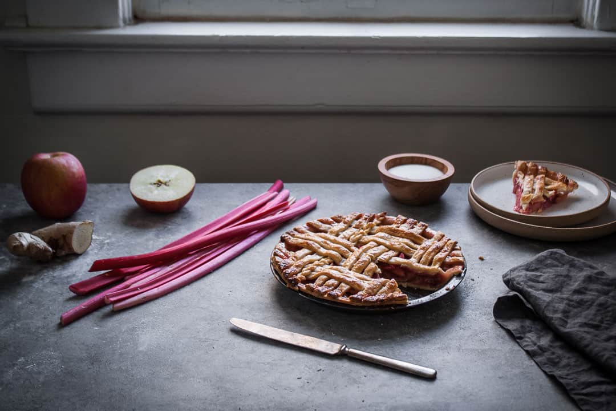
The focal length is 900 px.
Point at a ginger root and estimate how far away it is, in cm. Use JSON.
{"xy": [52, 240], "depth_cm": 114.8}
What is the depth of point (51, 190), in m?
1.221
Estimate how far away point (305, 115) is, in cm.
155.1
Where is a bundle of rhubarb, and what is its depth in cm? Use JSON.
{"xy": [186, 254], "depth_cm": 115.3}
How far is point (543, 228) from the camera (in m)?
1.174
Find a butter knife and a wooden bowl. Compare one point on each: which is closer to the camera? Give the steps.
Butter knife: pixel (329, 347), depth ≈ 96.8 cm
Wooden bowl: pixel (415, 186), depth ≈ 126.5 cm
Compare the depths: 96.8 < 126.5
Closer to the camera: butter knife
